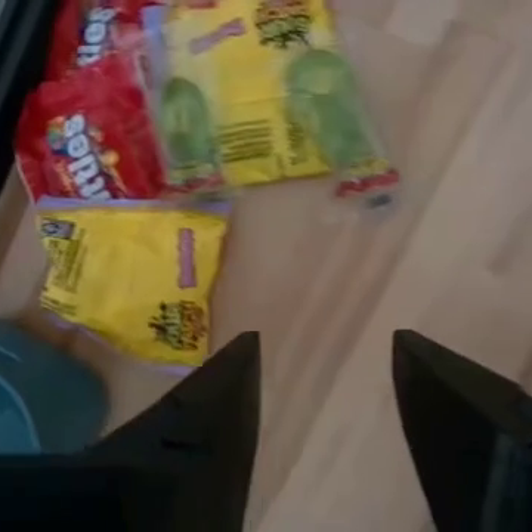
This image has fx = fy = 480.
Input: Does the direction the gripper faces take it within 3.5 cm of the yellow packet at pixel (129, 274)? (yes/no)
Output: No.
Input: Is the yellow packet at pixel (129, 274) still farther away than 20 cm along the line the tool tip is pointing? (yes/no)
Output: No.
